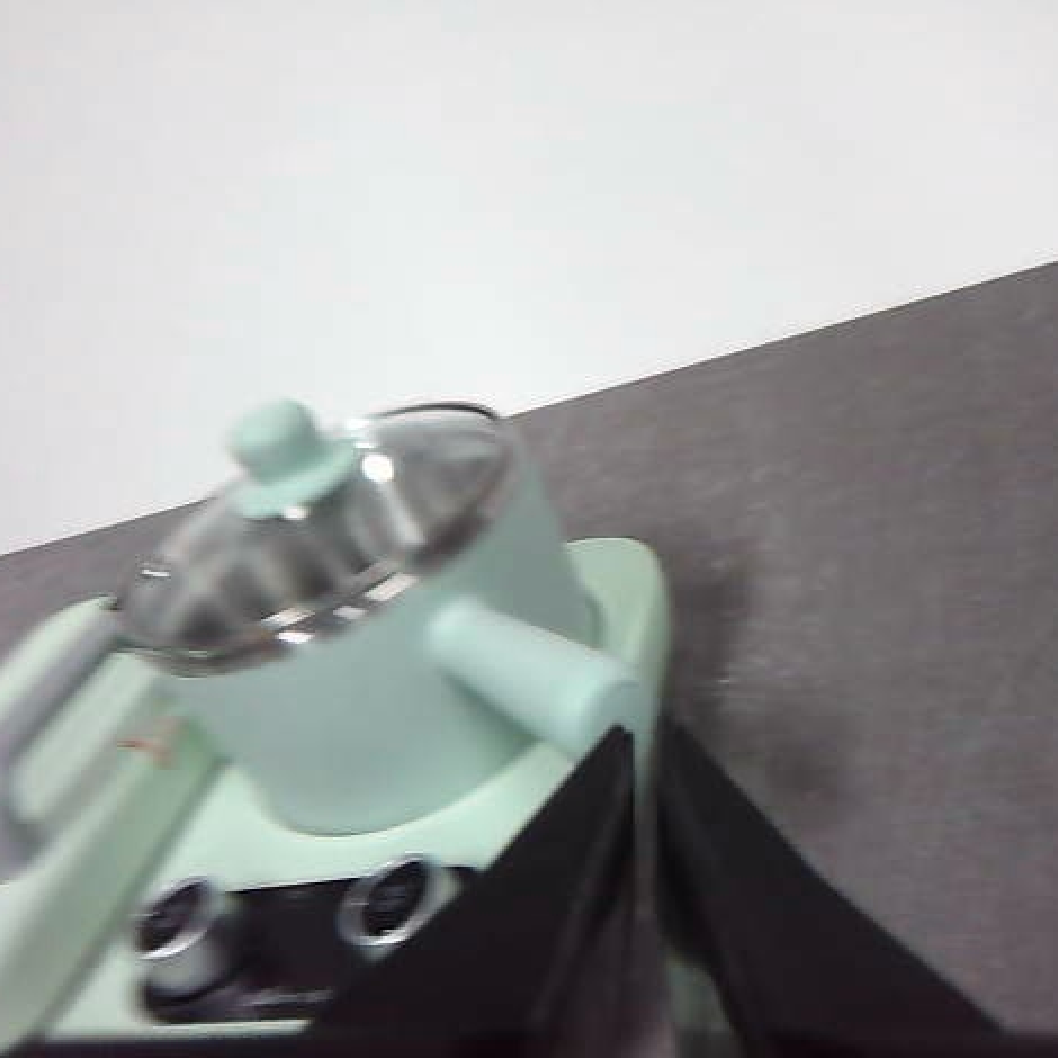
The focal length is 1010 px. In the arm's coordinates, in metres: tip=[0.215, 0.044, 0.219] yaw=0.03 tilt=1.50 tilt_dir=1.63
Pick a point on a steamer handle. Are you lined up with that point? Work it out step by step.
Steamer handle: at (534, 674)
Spot straight below the gripper: below the picture
Error right in the picture ≈ -0.063 m
Error up in the picture ≈ 0.148 m
Picture right, in the arm's axes = (cos(yaw), sin(yaw)) = (cos(0.03), sin(0.03)) = (1.000, 0.030)
Picture up, in the arm's axes = (-sin(yaw), cos(yaw)) = (-0.030, 1.000)
Move = error right × picture right + error up × picture up = -0.063 × (1.000, 0.030) + 0.148 × (-0.030, 1.000) = (-0.067, 0.146) m
New position = tip + move = (0.215, 0.044) + (-0.067, 0.146) = (0.148, 0.190) m
Distance to move = √((-0.067)² + 0.146²) = 0.161 m
Lined up (within 0.02 m)? 0.161 ≥ 0.02, so no
